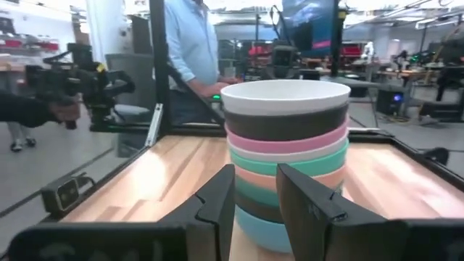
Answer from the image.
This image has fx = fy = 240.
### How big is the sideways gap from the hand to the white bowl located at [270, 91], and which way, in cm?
4.3 centimetres to the right

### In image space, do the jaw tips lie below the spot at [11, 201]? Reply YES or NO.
NO

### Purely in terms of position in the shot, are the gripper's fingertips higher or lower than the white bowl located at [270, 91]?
lower

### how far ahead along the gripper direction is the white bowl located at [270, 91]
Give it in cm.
roughly 24.1 centimetres

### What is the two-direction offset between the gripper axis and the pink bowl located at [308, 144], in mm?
65 millimetres to the right, 38 millimetres down

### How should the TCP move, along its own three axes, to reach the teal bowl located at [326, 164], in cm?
8.8 centimetres to the right, 6.2 centimetres down, 12.2 centimetres forward

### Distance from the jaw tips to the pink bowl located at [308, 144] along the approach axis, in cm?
roughly 11.8 centimetres

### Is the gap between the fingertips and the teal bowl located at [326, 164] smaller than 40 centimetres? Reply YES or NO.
YES

